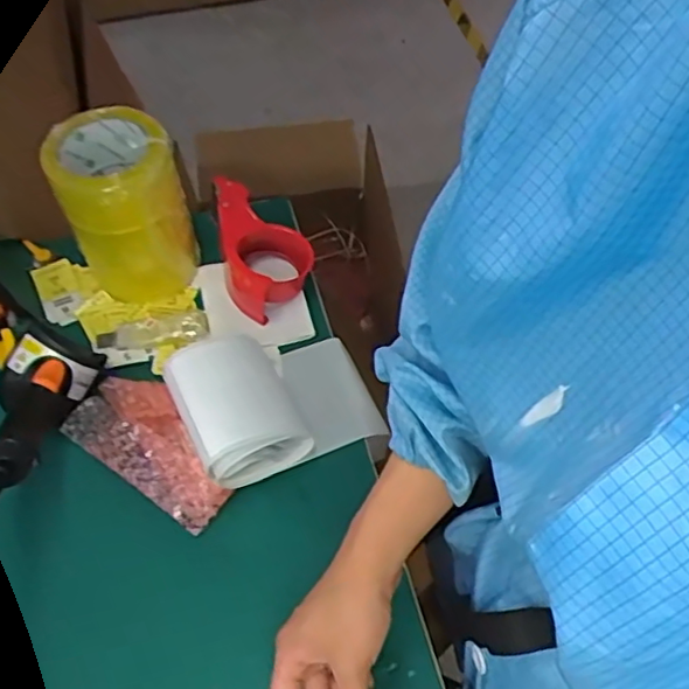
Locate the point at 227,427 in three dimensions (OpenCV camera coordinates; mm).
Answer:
(-95, 68, 580)

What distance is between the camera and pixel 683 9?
0.655 ft

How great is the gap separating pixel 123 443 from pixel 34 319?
7.68 inches

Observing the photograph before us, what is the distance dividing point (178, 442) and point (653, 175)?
505 millimetres

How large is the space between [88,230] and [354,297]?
3.594 feet

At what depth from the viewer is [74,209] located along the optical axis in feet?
2.135

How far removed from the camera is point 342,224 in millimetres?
1851

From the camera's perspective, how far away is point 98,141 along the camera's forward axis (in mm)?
691

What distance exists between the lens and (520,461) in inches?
13.38

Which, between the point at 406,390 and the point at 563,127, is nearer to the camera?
the point at 563,127

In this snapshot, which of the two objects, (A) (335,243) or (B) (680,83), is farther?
(A) (335,243)

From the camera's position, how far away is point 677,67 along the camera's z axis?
19.1cm

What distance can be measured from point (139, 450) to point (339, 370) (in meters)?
0.206

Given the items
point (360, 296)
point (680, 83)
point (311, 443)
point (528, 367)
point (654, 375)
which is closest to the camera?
point (680, 83)

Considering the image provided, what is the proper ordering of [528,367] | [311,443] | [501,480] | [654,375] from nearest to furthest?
[654,375] → [528,367] → [501,480] → [311,443]

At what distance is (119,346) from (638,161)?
1.953 feet

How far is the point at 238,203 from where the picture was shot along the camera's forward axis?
77.3cm

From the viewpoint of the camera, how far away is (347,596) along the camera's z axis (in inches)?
17.96

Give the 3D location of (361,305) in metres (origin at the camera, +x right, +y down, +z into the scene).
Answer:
(0.041, -0.095, 1.728)

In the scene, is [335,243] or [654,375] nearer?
[654,375]

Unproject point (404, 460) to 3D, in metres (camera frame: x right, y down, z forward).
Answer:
(0.038, 0.073, 0.450)

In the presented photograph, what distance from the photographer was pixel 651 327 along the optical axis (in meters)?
0.264

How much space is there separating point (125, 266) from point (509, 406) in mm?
515
